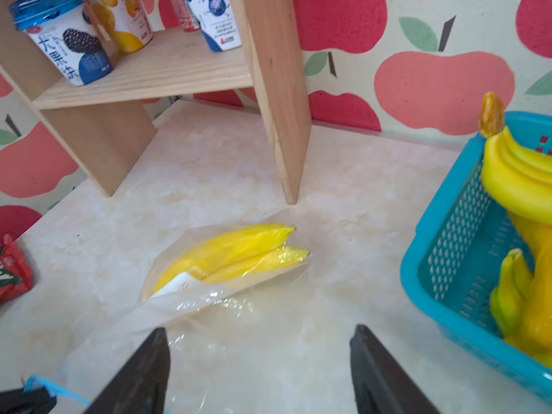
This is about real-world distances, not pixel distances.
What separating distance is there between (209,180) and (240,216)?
0.119m

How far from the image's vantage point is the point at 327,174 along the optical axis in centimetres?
51.1

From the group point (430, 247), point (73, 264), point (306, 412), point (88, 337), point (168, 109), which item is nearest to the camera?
point (430, 247)

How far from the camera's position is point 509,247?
14.59 inches

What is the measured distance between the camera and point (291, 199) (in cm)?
47.2

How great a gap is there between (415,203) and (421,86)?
18.2 centimetres

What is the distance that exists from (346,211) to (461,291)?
0.164 meters

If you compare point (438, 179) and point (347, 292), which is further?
point (438, 179)

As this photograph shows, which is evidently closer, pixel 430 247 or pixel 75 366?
pixel 430 247

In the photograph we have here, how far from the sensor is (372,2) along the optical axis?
0.426 m

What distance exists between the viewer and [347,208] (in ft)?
1.505

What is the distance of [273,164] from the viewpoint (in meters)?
0.558

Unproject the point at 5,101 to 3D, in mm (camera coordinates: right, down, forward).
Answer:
(-541, -195, 543)

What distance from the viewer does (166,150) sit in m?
0.661

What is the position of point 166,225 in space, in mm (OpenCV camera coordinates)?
(-193, 29, 515)

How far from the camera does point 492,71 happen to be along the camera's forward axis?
0.419m

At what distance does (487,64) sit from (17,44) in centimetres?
68.7

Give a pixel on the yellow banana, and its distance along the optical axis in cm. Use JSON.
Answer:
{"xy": [230, 252], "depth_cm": 36.6}
